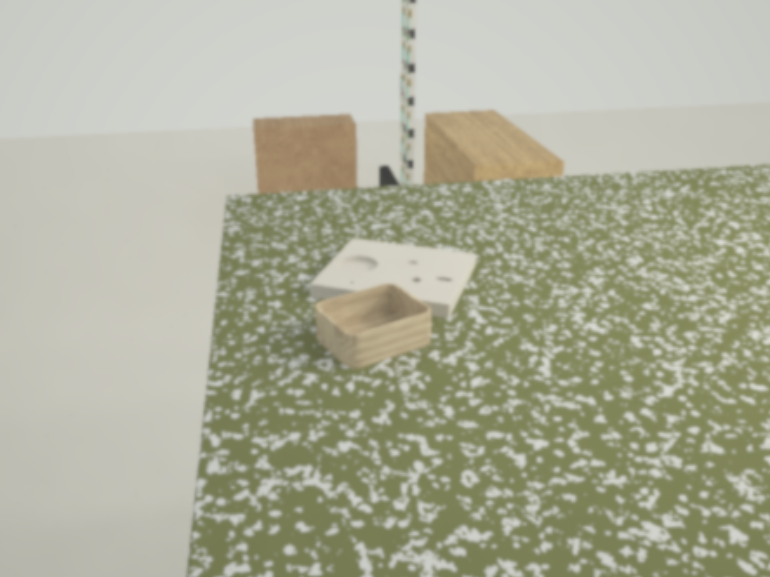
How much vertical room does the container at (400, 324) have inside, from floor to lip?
3 centimeters.
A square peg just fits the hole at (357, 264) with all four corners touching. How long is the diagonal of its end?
5 centimeters.
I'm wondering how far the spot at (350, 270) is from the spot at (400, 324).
19 centimeters.
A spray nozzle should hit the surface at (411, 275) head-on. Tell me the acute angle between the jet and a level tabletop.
89°.
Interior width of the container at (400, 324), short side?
7 centimeters.
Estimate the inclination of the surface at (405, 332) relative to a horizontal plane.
90°.
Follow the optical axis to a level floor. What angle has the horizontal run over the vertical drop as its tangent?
63°.
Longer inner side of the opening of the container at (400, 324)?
9 centimeters.
